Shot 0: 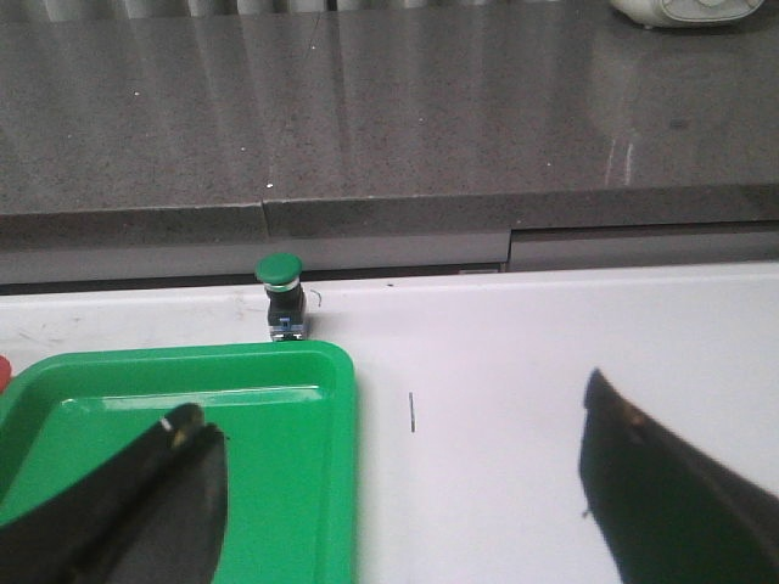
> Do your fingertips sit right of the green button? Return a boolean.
true
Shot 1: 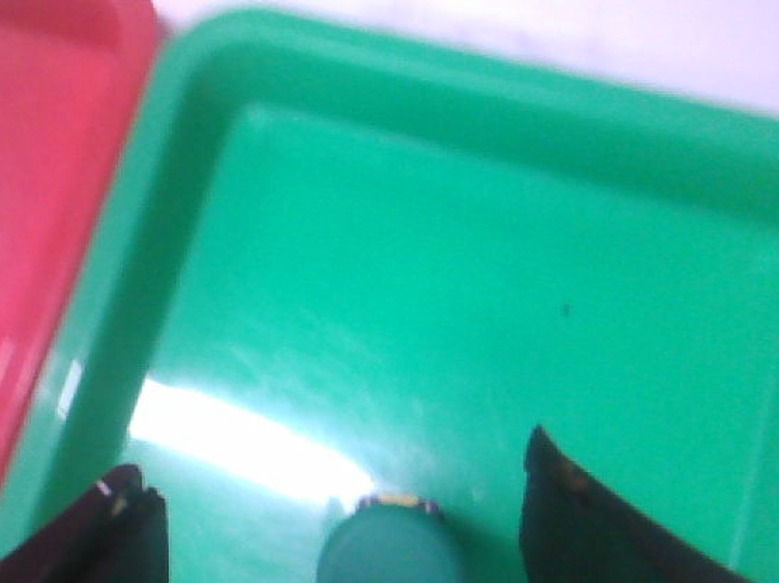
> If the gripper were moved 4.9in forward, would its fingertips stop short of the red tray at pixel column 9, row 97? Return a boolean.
true
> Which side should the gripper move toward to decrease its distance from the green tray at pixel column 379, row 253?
right
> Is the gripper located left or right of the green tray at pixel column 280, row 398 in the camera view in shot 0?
right
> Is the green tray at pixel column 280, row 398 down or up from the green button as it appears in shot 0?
down
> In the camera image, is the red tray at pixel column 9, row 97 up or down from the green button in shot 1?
up
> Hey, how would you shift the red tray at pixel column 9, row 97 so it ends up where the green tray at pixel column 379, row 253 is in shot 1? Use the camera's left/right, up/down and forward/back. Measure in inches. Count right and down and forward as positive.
+6.1, +2.7, -1.4
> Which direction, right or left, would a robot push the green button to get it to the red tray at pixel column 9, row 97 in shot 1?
left
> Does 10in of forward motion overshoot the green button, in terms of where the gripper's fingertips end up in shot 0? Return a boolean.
false
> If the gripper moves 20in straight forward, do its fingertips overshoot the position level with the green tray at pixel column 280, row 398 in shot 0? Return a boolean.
true
